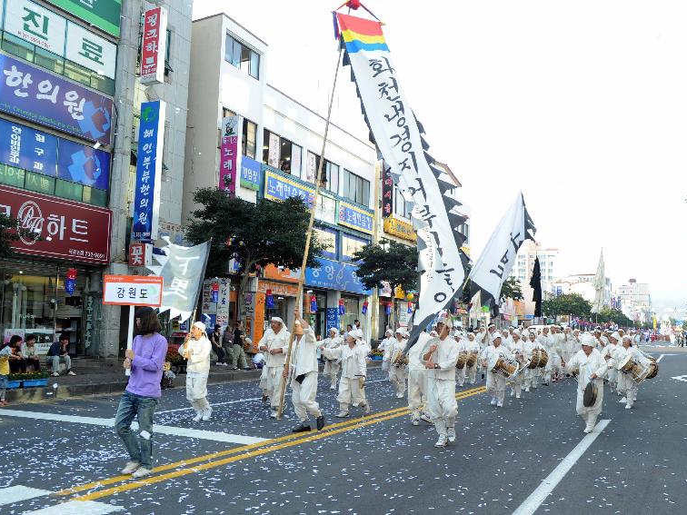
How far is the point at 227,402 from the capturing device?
1439 cm

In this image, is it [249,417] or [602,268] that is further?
[602,268]

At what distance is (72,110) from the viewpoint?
22902 millimetres

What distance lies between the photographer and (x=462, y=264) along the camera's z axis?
34.5 feet

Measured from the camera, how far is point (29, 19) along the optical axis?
21398mm

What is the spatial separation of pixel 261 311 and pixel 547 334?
1507cm

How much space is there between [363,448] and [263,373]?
5130 mm

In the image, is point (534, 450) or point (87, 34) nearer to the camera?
point (534, 450)

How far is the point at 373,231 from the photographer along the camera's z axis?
4551cm

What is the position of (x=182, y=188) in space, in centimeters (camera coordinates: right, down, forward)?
(-711, -305, 2926)

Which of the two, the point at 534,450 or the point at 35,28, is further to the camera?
the point at 35,28

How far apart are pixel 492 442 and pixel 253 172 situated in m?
24.1

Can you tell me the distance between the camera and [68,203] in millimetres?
22496

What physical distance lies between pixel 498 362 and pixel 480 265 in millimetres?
3117

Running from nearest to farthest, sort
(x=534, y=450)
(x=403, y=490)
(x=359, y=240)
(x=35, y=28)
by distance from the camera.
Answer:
1. (x=403, y=490)
2. (x=534, y=450)
3. (x=35, y=28)
4. (x=359, y=240)

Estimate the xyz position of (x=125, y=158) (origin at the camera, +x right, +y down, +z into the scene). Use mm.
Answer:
(-8175, -3721, 24909)

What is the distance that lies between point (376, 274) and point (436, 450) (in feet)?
90.2

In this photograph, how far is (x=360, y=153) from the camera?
1771 inches

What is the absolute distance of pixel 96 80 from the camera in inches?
954

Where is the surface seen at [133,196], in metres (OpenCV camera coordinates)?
(-8.17, -2.36, 25.75)

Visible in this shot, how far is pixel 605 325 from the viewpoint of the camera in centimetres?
3138

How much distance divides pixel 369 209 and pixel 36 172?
26.5 m

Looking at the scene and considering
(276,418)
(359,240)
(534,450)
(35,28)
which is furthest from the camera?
(359,240)
